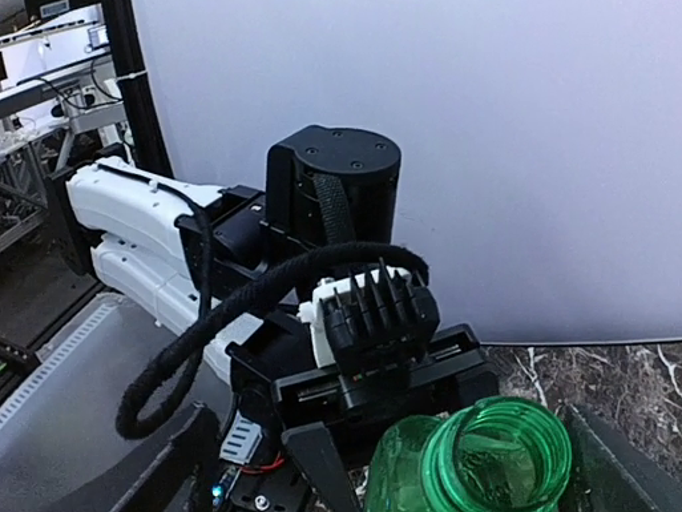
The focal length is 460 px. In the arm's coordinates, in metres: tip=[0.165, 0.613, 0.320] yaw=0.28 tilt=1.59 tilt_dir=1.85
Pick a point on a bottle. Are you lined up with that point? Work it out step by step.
Bottle: at (495, 460)
Going straight down, the gripper lands: below the image
Gap right in the image ≈ 0.023 m
Gap up in the image ≈ -0.012 m (as if seen from straight overhead; perspective puts the point's pixel above the landing spot)
Image right, in the arm's axes = (cos(yaw), sin(yaw)) = (cos(0.28), sin(0.28)) = (0.961, 0.276)
Image up, in the arm's axes = (-sin(yaw), cos(yaw)) = (-0.276, 0.961)
Move = gap right · image right + gap up · image up = 0.023 · (0.961, 0.276) + (-0.012) · (-0.276, 0.961) = (0.025, -0.005) m
Goal = tip + move = (0.165, 0.613) + (0.025, -0.005) = (0.190, 0.608) m
Length of the move = √(0.025² + (-0.005)²) = 0.025 m
Lined up (within 0.02 m)? 0.025 ≥ 0.02, so no
